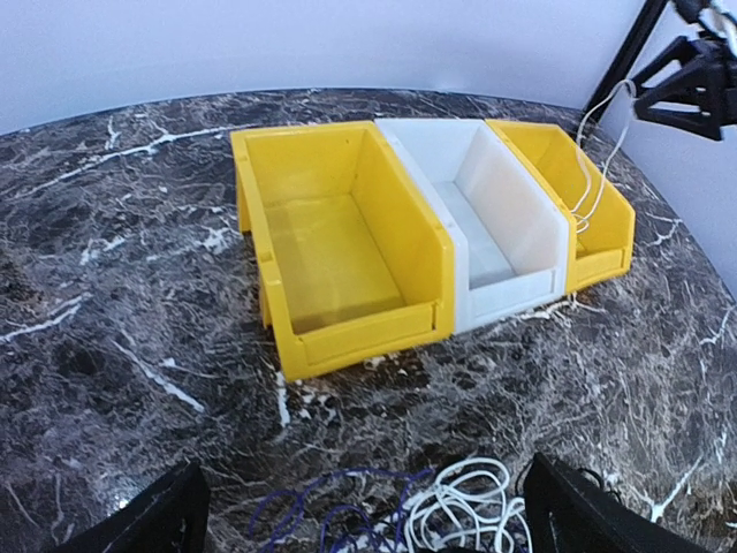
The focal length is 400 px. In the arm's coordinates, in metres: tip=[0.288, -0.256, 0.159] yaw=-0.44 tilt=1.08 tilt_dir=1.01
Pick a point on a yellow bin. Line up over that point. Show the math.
Yellow bin: pixel (354, 252)
Where the gripper would land: (313, 513)
Offset right in the picture: about 0.024 m
Offset up in the picture: about 0.201 m
Picture right, in the arm's axes = (cos(yaw), sin(yaw)) = (cos(-0.44), sin(-0.44)) = (0.905, -0.426)
Picture up, in the arm's axes = (-sin(yaw), cos(yaw)) = (0.426, 0.905)
Move = offset right * picture right + offset up * picture up = 0.024 * (0.905, -0.426) + 0.201 * (0.426, 0.905) = (0.107, 0.172) m
Target = tip + move = (0.288, -0.256) + (0.107, 0.172) = (0.395, -0.084) m
Length of the move = sqrt(0.107^2 + 0.172^2) = 0.203 m
Lined up to begin with (within 0.02 m)? 0.203 >= 0.02, so no
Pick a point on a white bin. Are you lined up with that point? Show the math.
White bin: pixel (508, 229)
Where the gripper would land: (313, 513)
Offset right in the picture: about 0.165 m
Offset up in the picture: about 0.232 m
Picture right, in the arm's axes = (cos(yaw), sin(yaw)) = (cos(-0.44), sin(-0.44)) = (0.905, -0.426)
Picture up, in the arm's axes = (-sin(yaw), cos(yaw)) = (0.426, 0.905)
Move = offset right * picture right + offset up * picture up = 0.165 * (0.905, -0.426) + 0.232 * (0.426, 0.905) = (0.248, 0.140) m
Target = tip + move = (0.288, -0.256) + (0.248, 0.140) = (0.536, -0.116) m
Length of the move = sqrt(0.248^2 + 0.140^2) = 0.285 m
Lined up (within 0.02 m)? 0.285 >= 0.02, so no
